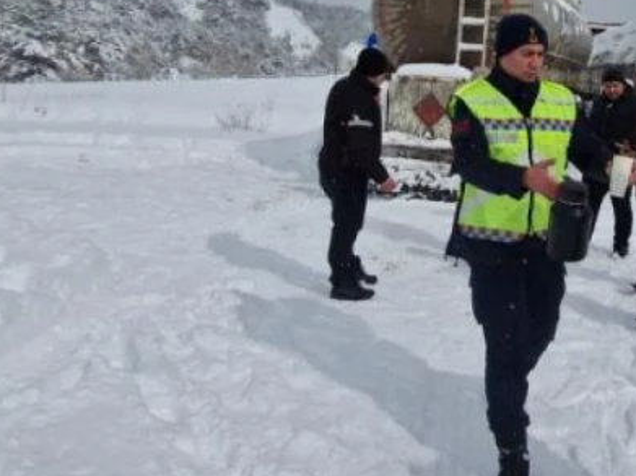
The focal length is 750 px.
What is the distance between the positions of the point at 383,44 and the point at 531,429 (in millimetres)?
6853

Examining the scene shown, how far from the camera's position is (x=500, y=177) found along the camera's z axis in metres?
2.89

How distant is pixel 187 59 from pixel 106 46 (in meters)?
11.6

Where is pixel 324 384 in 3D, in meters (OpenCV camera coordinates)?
(0.08, 0.81, 4.54)

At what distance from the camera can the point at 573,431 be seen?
378 cm

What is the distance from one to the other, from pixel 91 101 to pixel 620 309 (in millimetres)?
17042

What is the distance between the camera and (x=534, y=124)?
2.96 m

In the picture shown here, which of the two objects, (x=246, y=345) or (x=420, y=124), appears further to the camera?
(x=420, y=124)

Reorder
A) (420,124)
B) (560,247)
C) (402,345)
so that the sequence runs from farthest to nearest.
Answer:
1. (420,124)
2. (402,345)
3. (560,247)

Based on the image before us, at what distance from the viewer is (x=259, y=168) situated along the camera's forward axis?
43.5 ft

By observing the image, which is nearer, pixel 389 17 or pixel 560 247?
pixel 560 247

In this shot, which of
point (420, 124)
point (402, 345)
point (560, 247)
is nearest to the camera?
point (560, 247)

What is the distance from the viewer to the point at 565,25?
11.2 metres

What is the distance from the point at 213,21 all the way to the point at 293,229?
56.7 m

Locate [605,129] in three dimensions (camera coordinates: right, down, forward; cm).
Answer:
(280, -104, 693)

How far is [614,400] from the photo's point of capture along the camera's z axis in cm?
406

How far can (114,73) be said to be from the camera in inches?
1598

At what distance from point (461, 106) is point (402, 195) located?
631 centimetres

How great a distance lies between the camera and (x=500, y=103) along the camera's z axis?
9.75ft

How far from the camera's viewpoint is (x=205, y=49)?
55249mm

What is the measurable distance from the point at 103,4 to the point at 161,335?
2138 inches

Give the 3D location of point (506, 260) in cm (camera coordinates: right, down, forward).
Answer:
(78, 10, 307)

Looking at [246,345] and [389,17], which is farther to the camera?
[389,17]
